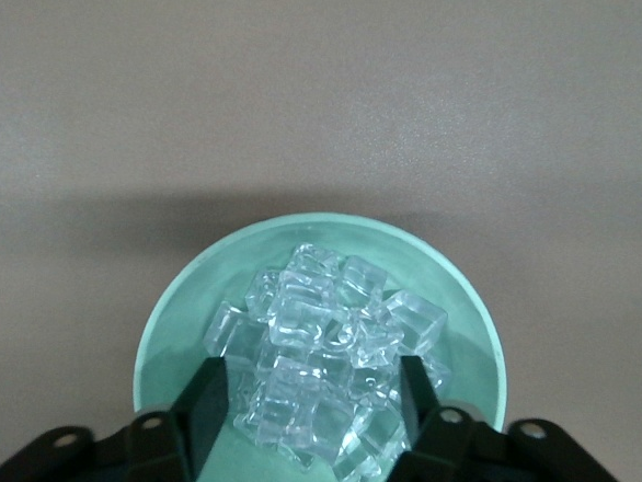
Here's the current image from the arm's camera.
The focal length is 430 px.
- Report the horizontal and vertical correction that brings the gripper in line with the pale green bowl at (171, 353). Give it in centimetres. Tell me briefly.
- Shift it 5.6cm to the left and 0.7cm up.
- For alignment with the ice at (417, 317), what lateral step should the arm take? Give it in centimetres. Tell me briefly.
- 4.3cm to the right.
